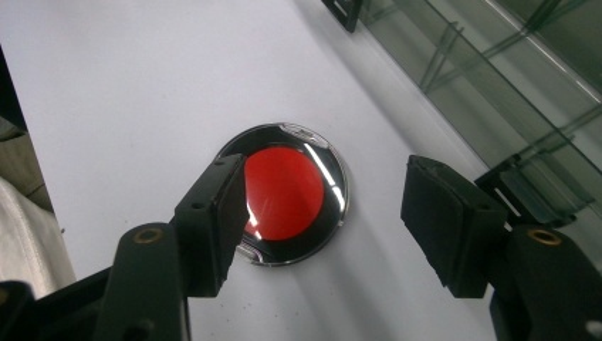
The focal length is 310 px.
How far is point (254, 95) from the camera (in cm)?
15.3
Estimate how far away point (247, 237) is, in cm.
12.5
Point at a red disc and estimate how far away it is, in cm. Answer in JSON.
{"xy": [284, 188], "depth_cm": 13.0}
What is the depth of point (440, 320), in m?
0.12
